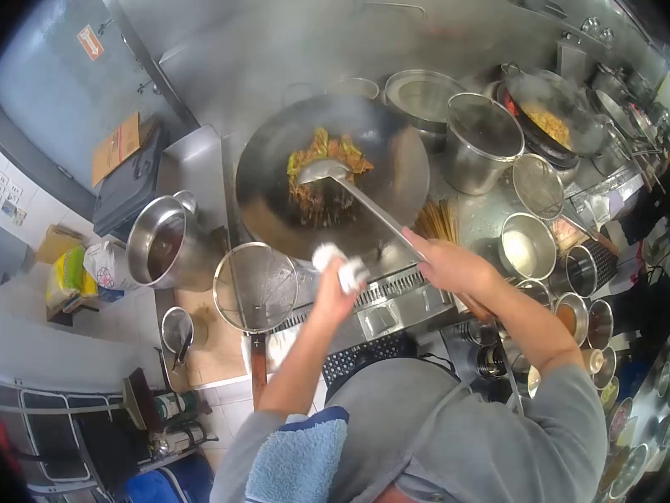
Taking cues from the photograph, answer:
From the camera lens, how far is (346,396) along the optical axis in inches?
14.60

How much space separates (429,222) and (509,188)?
364mm

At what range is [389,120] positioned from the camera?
0.61m

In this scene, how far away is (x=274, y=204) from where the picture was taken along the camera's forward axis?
0.61 meters

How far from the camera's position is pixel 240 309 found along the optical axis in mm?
659

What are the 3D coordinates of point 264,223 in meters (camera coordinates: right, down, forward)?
(-0.163, -0.064, 0.578)

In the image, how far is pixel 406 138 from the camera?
1.831 ft

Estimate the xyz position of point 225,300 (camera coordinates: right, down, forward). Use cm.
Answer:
(-30.0, 13.5, 65.3)

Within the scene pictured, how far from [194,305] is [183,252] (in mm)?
231

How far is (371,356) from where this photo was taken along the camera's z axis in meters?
1.26

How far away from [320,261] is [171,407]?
4.040ft

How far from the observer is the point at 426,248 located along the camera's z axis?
36.2cm

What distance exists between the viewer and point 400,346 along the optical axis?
125.8 centimetres

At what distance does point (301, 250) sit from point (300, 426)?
0.41 m

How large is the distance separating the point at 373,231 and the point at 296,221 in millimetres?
211

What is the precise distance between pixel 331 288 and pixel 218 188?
2.084 ft

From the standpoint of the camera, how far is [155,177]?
76.8 cm

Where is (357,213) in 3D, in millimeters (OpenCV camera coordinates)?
(59, -100, 679)
